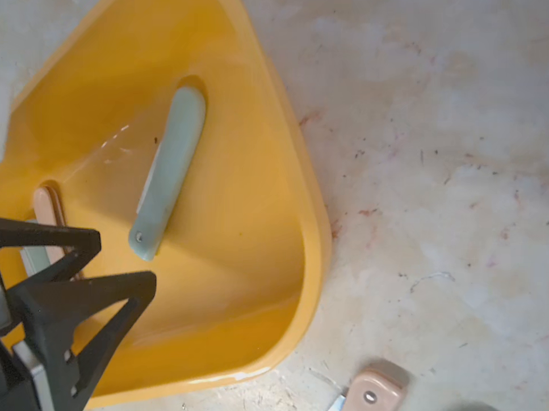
* **point <216, 249> camera distance:** 22.3 centimeters
* **point <414, 118> camera depth:** 18.9 centimeters
* **farther-by point <57, 219> vs point <461, 148>:** 7.7 centimeters
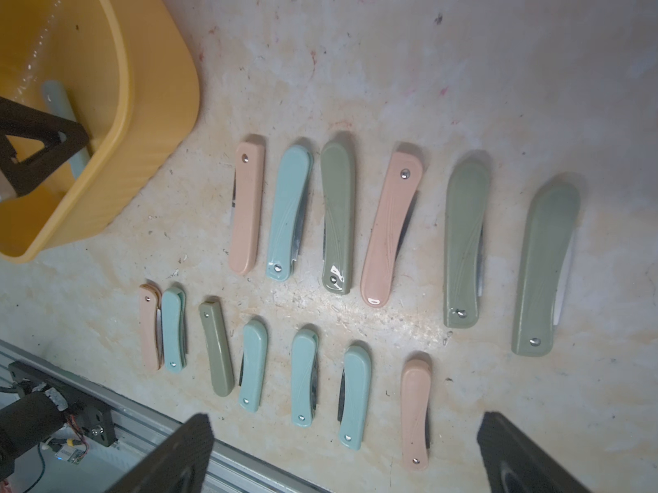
* **point <222, 237> camera distance:** 24.8 centimeters
* **point <552, 349> camera depth:** 16.8 centimeters
* **farther-by point <80, 104> vs point <429, 256>:** 8.1 centimeters
